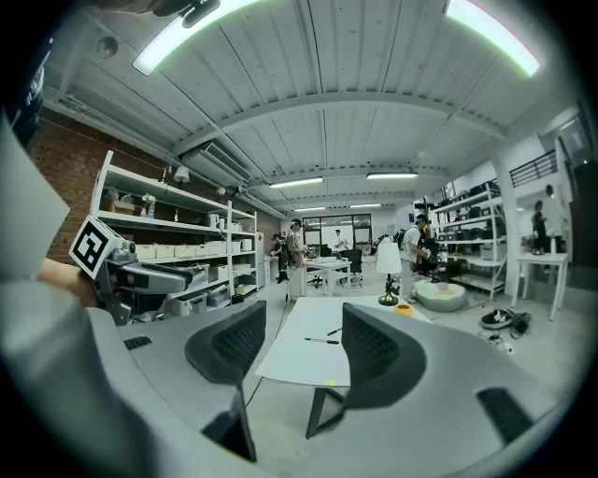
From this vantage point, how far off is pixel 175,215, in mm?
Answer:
Looks like 1397 millimeters.
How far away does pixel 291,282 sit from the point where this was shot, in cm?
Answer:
Estimated at 255.7 centimeters.
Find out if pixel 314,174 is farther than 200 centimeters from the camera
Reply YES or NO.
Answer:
YES
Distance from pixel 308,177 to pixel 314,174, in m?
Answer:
approx 0.377 meters
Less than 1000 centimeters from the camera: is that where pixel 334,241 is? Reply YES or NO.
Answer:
YES
